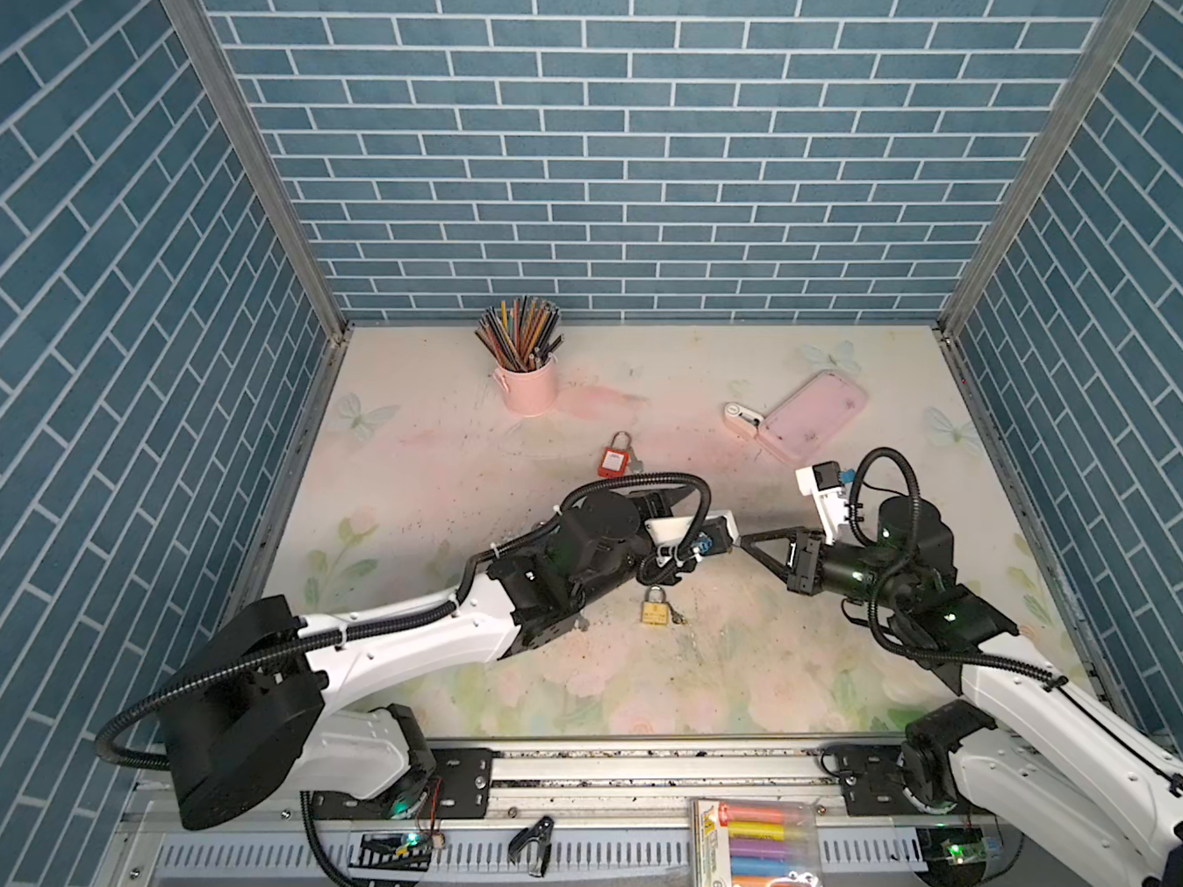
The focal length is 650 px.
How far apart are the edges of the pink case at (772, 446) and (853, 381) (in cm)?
20.6
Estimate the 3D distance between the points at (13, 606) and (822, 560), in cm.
79.0
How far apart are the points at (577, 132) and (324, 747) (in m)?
0.824
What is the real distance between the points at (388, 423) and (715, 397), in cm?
56.1
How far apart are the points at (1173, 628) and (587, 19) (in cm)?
105.3
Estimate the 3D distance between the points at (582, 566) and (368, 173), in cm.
75.0
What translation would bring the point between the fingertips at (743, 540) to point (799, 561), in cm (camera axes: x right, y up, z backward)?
5.1, -0.9, 5.6
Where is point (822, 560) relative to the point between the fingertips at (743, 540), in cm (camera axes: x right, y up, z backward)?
7.3, -0.3, 7.3
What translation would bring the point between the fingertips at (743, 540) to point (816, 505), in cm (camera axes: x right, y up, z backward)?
7.1, 5.3, 5.5
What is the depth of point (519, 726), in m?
0.797
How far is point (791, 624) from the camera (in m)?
0.878
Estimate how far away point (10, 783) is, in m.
0.599
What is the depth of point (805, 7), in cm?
83.6
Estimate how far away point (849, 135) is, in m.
0.978
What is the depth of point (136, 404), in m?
0.748
